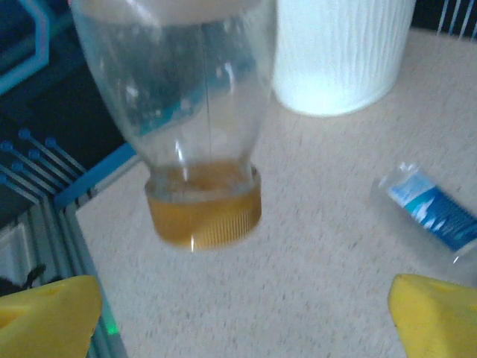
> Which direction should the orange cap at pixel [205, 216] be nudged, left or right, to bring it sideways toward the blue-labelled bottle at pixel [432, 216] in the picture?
Right.
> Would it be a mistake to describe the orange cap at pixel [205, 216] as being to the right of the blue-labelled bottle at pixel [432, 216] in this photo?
Yes.
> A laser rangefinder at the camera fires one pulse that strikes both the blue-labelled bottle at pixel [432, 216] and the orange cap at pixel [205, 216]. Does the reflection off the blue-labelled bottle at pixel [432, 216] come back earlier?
No.
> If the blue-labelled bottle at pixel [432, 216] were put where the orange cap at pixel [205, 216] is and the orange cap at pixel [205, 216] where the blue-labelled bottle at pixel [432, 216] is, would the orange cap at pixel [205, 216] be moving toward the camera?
No.
